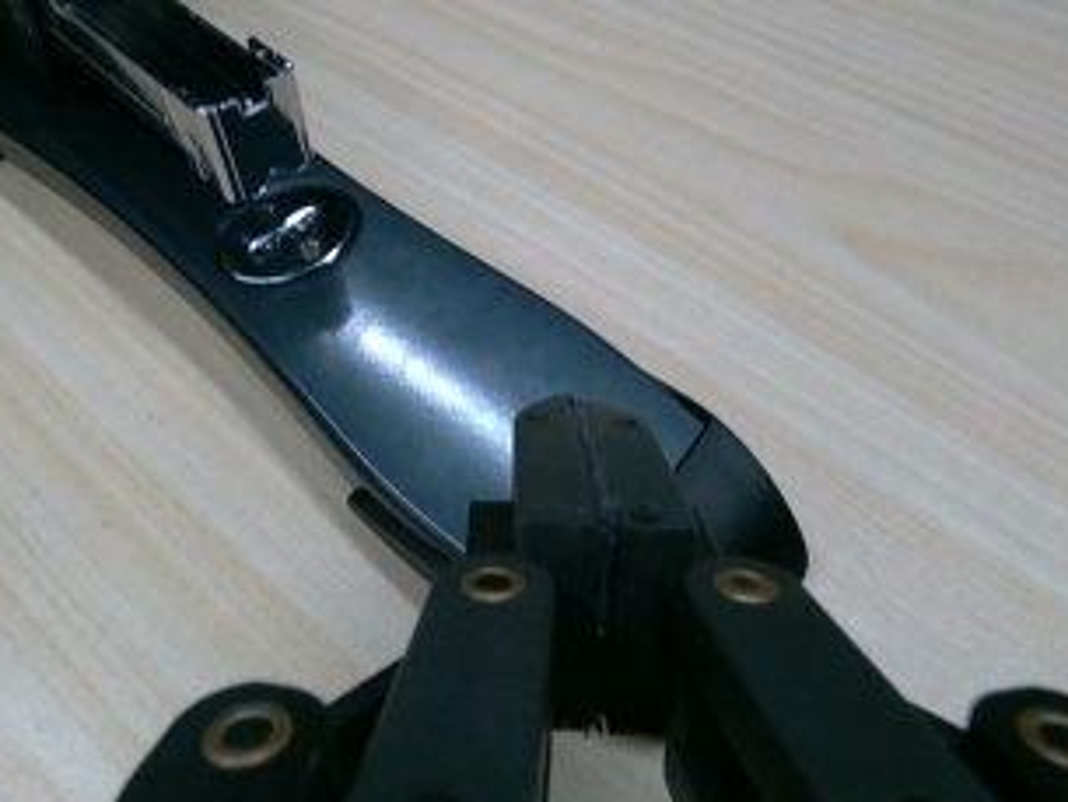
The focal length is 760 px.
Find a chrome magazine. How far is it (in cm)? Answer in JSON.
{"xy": [187, 82], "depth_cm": 12.2}
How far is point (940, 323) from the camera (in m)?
0.15
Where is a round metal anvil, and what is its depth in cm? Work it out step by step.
Position in the image: (285, 232)
Edge pixels: (223, 255), (354, 216)
Span in the image = √((354 − 223)² + (255 − 216)²) = 137 px
Real span ≈ 2.5 cm
Depth = focal length × real span / span in the image = 760 × 2.5 / 137 = 13.9 cm
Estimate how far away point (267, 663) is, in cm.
11.6
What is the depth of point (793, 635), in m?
0.07
